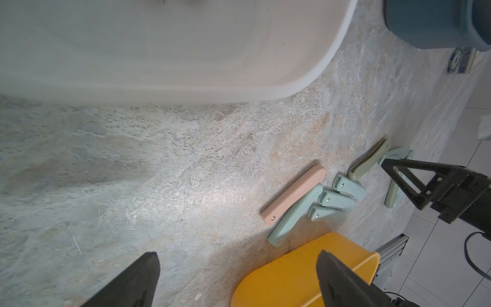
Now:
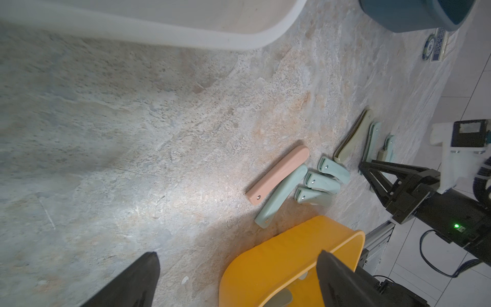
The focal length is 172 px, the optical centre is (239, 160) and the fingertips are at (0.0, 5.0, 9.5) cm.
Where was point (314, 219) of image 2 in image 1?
[326, 236]
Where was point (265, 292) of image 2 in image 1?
out of view
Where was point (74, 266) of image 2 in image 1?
[96, 287]
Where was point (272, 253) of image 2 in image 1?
[283, 270]
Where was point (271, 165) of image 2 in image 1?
[287, 185]
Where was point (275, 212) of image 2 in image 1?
[288, 231]
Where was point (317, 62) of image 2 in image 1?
[338, 83]
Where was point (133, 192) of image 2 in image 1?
[153, 216]
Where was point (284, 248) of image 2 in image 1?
[295, 265]
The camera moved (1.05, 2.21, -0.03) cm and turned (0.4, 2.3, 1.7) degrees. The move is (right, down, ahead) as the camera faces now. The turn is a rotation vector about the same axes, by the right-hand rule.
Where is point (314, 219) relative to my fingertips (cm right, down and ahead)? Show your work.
Same point in image 1: (326, 236)
Lens distortion: small
With the camera's turn undone = (326, 236) rotated by (-0.4, -2.3, -1.7) degrees = (320, 233)
Disparity in y = 233 - 219 = 14 px
Pixels from centre = 233 - 160 = 73 px
Depth = (focal length * move down - pixels from centre * move ahead) / disparity = (172 * 2.21 - 73 * (-0.03)) / 14 = (380.12 - (-2.19)) / 14 = 382.31 / 14 = 27.3 cm
Right of the camera: about 12.1 cm
Down from the camera: about 8.7 cm
From the fingertips = (right, down, depth) - fingertips = (12.1, 8.7, 27.3) - (0.0, 5.0, 9.5) = (12.1, 3.7, 17.8) cm
Between the fingers? no
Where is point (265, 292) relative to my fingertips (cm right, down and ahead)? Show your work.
Same point in image 1: out of view, so can't triangulate
Depth: about 16.5 cm
Right of the camera: about 2.5 cm
Down from the camera: about 11.8 cm
From the fingertips = (right, down, depth) - fingertips = (2.5, 11.8, 16.5) - (0.0, 5.0, 9.5) = (2.5, 6.8, 7.0) cm
Between the fingers? no
